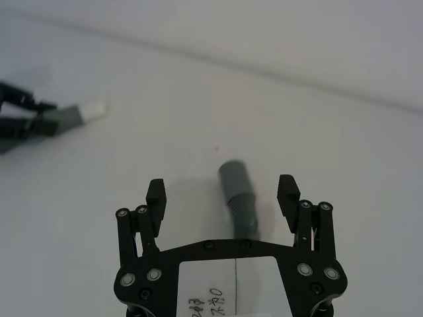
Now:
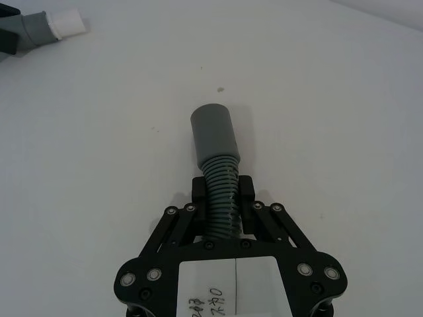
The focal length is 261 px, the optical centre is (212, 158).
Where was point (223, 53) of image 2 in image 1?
[214, 126]
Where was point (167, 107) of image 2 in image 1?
[178, 167]
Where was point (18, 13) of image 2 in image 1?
[55, 106]
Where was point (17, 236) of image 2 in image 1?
[70, 276]
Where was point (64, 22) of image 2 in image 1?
[90, 111]
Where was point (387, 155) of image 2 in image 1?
[338, 186]
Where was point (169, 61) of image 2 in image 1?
[174, 134]
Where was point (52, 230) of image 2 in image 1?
[99, 269]
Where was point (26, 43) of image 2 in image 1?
[61, 128]
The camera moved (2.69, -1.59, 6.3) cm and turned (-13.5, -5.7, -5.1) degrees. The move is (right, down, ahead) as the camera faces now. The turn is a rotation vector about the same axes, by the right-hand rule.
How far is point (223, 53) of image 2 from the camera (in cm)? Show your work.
Same point in image 1: (214, 126)
Lens distortion: small
Without the rotation = (214, 126) rotated by (13.5, 5.7, 5.1) degrees = (247, 62)
Parallax in x = 247 - 223 = 24 px
Pixels from centre = 247 - 212 = 35 px
Depth = (focal length * move right - pixels from centre * move ahead) / parallax = (261 * 2.69 - 35 * 6.3) / 24 = (702.09 - 220.5) / 24 = 481.59 / 24 = 20.1 cm
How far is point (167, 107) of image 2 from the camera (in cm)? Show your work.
Same point in image 1: (178, 167)
Lens distortion: small
Without the rotation = (178, 167) rotated by (13.5, 5.7, 5.1) degrees = (206, 103)
Parallax in x = 206 - 167 = 39 px
Pixels from centre = 206 - 212 = -6 px
Depth = (focal length * move right - pixels from centre * move ahead) / parallax = (261 * 2.69 - (-6) * 6.3) / 39 = (702.09 - (-37.8)) / 39 = 739.89 / 39 = 19.0 cm
